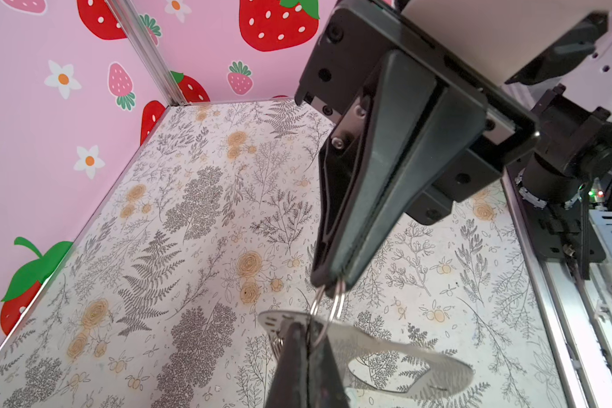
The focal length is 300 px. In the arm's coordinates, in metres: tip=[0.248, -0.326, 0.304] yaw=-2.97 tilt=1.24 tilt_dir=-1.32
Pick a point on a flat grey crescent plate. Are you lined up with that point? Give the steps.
Flat grey crescent plate: at (426, 368)
Going straight down, the gripper lands: below the image
Offset right in the image ~ 0.064 m
Offset up in the image ~ 0.048 m
Image right, in the arm's axes = (cos(yaw), sin(yaw)) = (cos(-2.97), sin(-2.97)) = (-0.985, -0.171)
Image up, in the arm's axes = (-sin(yaw), cos(yaw)) = (0.171, -0.985)
Move = offset right * image right + offset up * image up = 0.064 * (-0.985, -0.171) + 0.048 * (0.171, -0.985) = (-0.055, -0.058) m
New position = tip + move = (0.248, -0.326) + (-0.055, -0.058) = (0.193, -0.384) m
Distance to move = sqrt((-0.055)**2 + (-0.058)**2) = 0.080 m
Lined up (within 0.02 m)? 0.080 >= 0.02, so no
